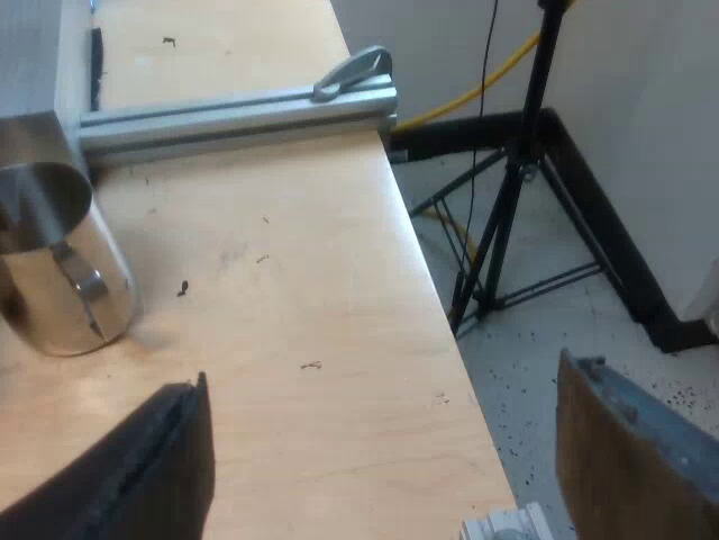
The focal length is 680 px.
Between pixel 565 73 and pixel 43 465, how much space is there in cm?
153.7

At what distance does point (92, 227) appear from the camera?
37.7 centimetres

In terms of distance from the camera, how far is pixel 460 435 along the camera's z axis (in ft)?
1.272

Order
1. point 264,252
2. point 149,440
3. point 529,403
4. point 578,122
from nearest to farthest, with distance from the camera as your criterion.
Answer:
1. point 149,440
2. point 264,252
3. point 529,403
4. point 578,122

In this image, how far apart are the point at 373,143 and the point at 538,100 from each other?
540 millimetres

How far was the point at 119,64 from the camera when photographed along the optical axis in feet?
2.045

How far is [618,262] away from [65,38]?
50.00 inches

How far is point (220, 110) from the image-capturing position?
53.1 centimetres

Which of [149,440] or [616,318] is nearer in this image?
[149,440]

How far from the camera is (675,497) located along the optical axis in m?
0.081

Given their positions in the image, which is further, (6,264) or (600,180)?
(600,180)

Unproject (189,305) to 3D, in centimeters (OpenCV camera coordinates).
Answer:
(-11.7, 1.5, 44.8)

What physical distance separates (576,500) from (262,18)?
25.82 inches

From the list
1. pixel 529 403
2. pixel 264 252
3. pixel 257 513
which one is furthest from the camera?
pixel 529 403

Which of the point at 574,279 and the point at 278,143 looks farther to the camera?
the point at 574,279

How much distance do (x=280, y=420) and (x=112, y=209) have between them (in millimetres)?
219

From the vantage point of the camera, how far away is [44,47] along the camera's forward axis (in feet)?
1.629

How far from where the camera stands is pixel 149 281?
0.460 m

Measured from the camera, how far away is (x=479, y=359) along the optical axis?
4.515 ft

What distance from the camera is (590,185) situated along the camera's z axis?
1604mm

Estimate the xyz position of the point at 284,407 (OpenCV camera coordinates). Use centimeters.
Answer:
(-4.9, 7.3, 39.8)

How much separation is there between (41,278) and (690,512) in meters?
0.361

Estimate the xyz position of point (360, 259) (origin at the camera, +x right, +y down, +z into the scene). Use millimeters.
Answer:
(-7, -16, 475)
